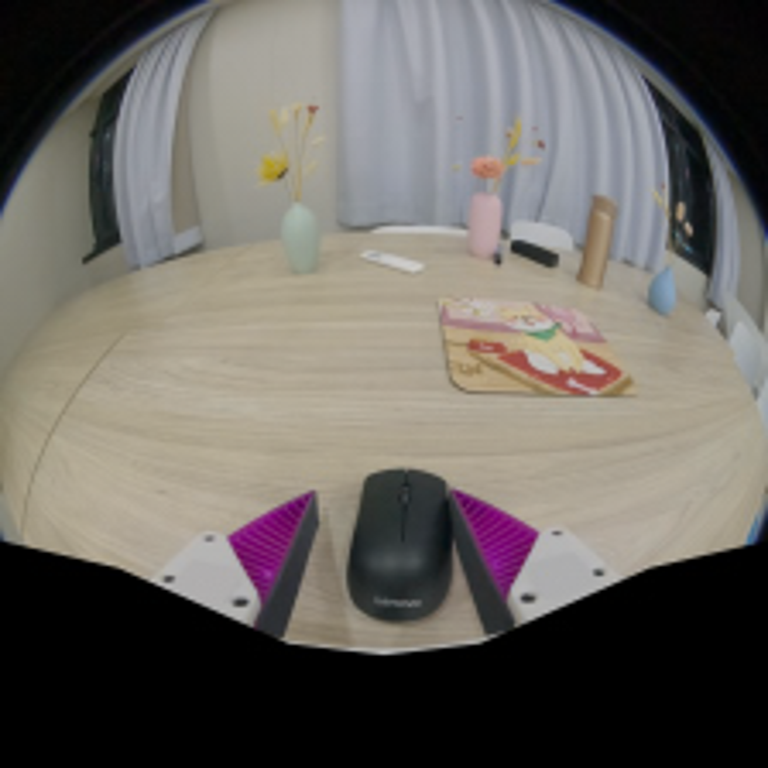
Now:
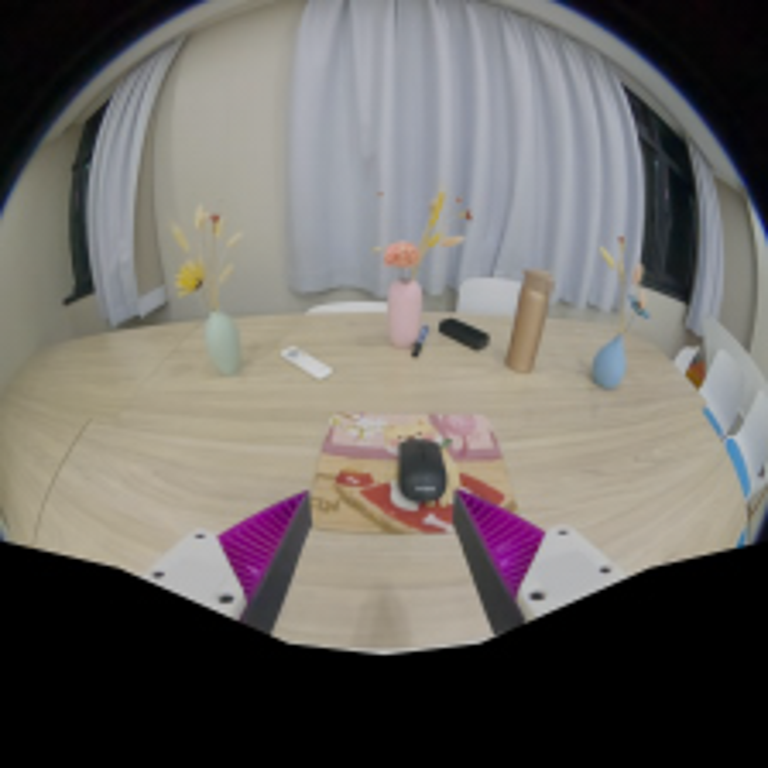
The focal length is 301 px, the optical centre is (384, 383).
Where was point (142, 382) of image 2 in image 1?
[192, 292]
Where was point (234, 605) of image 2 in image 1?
on the gripper
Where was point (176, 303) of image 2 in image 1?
[213, 243]
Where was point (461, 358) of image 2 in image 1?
[538, 271]
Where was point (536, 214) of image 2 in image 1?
[576, 168]
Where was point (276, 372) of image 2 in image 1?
[359, 269]
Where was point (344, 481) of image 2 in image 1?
[477, 348]
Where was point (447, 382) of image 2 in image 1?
[536, 284]
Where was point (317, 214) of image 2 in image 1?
[370, 150]
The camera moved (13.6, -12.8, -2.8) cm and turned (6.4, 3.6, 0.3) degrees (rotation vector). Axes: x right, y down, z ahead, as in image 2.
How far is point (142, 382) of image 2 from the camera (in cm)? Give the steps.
In image 1: (192, 292)
Lens distortion: too large to triangulate
Depth by eye ≈ 53.0 cm
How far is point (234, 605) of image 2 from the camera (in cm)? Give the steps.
In image 1: it moves with the camera, so can't triangulate
Depth by eye ≈ 5.8 cm
